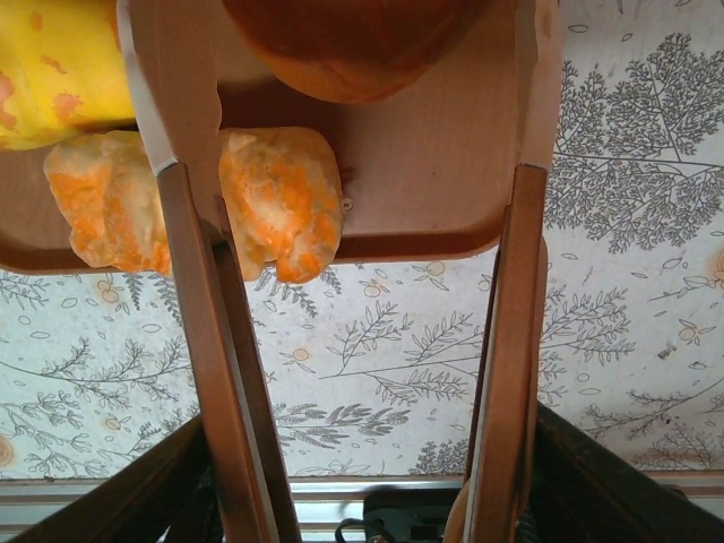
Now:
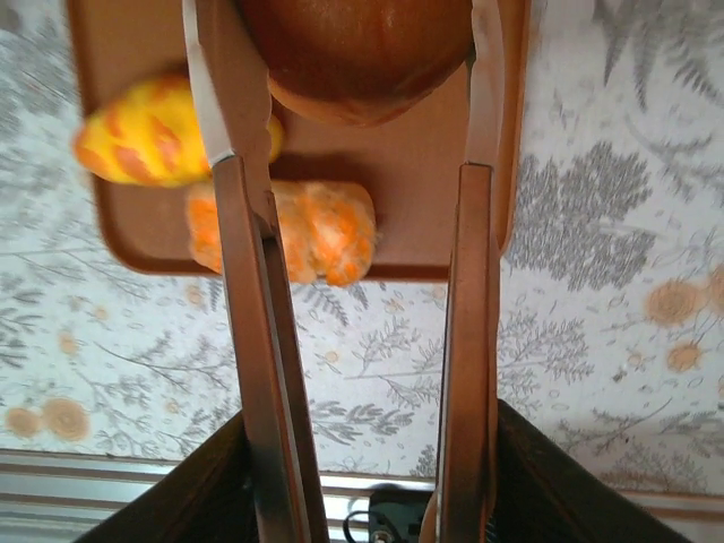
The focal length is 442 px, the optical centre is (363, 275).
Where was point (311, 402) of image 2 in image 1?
[281, 407]
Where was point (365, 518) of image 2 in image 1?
[361, 521]
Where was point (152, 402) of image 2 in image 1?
[84, 419]
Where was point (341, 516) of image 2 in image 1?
[331, 519]
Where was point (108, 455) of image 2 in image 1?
[46, 478]
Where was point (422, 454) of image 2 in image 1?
[422, 452]
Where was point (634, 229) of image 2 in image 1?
[707, 165]
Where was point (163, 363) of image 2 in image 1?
[87, 376]
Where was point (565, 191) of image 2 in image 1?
[613, 116]
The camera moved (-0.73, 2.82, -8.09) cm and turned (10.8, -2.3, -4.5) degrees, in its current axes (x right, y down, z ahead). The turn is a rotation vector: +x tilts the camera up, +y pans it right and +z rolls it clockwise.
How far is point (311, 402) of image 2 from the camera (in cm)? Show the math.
In image 1: (281, 407)
Lens distortion: small
With the camera's turn undone = (281, 407) rotated by (-10.8, 2.3, 4.5) degrees = (279, 496)
Disparity in y = 496 − 402 = 94 px
Pixels from centre = 496 − 275 = 221 px
Depth = (focal length × move down − pixels from centre × move ahead) ÷ disparity = (442 × 2.82 − 221 × (-8.09)) ÷ 94 = (1246.44 − (-1787.89)) ÷ 94 = 3034.33 ÷ 94 = 32.3 cm
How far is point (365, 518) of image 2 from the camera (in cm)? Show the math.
In image 1: (361, 521)
Lens distortion: small
With the camera's turn undone = (361, 521) rotated by (-10.8, 2.3, 4.5) degrees = (354, 644)
Disparity in y = 644 − 518 = 126 px
Pixels from centre = 644 − 275 = 369 px
Depth = (focal length × move down − pixels from centre × move ahead) ÷ disparity = (442 × 2.82 − 369 × (-8.09)) ÷ 126 = (1246.44 − (-2985.21)) ÷ 126 = 4231.65 ÷ 126 = 33.6 cm
